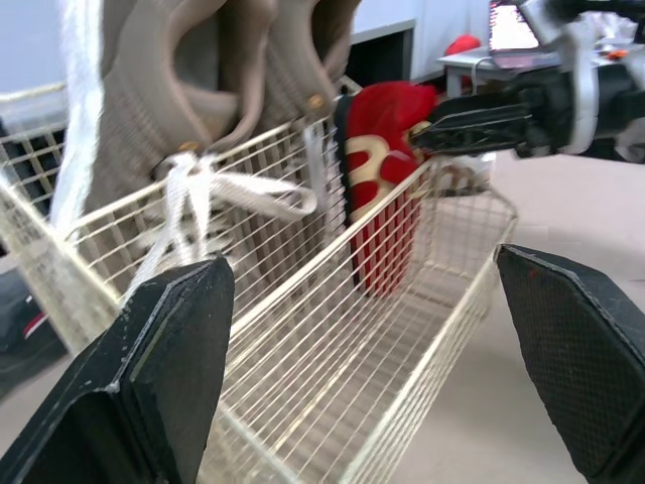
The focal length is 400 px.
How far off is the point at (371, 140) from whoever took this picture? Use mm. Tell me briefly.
277 mm.
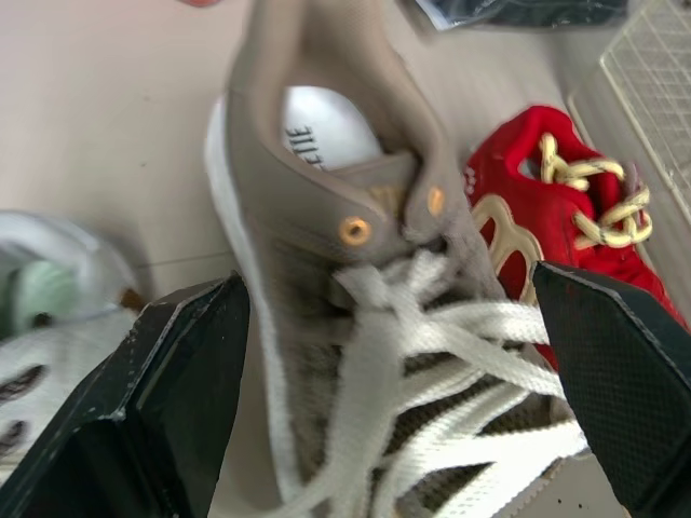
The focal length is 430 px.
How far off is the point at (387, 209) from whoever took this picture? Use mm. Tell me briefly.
123 mm.
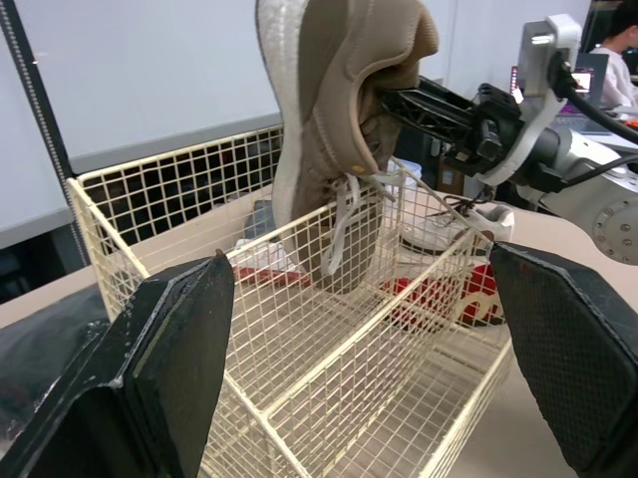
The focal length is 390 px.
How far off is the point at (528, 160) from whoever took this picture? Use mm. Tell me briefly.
263 mm.
